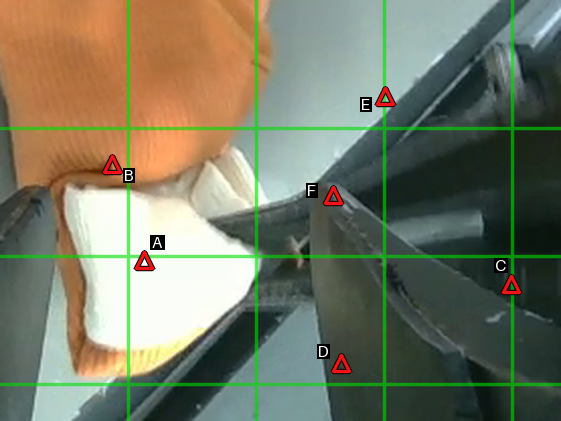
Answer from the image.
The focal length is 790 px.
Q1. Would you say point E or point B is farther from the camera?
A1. Point E

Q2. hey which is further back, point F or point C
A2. Point C

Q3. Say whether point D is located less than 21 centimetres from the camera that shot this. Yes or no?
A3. Yes

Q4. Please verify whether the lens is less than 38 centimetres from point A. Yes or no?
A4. Yes

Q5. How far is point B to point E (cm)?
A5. 16.4 centimetres

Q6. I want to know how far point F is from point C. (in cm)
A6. 4.5 centimetres

